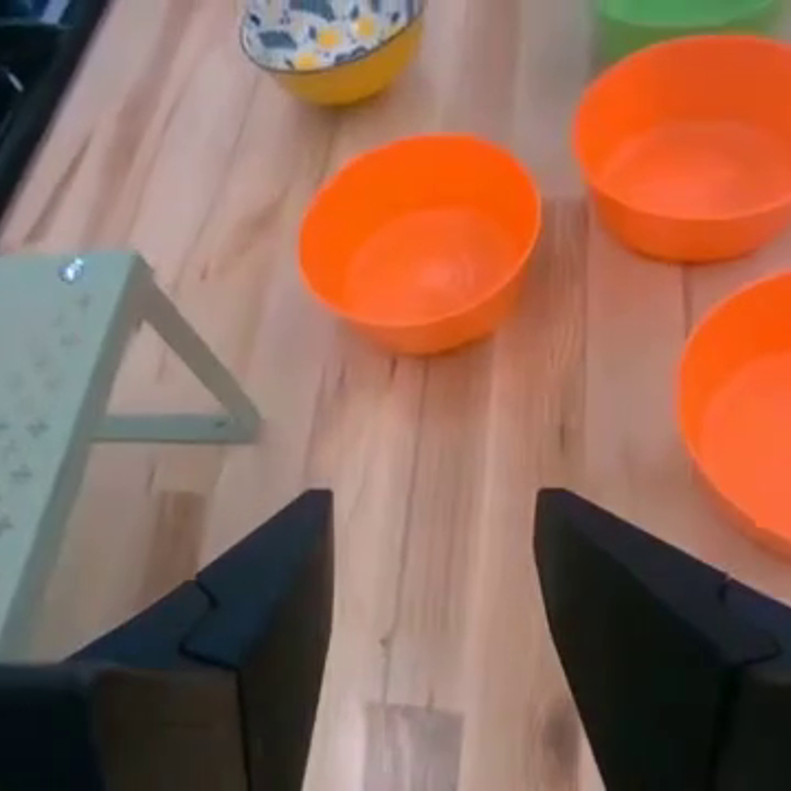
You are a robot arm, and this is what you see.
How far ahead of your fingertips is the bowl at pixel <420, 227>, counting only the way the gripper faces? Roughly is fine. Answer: About 31 cm.
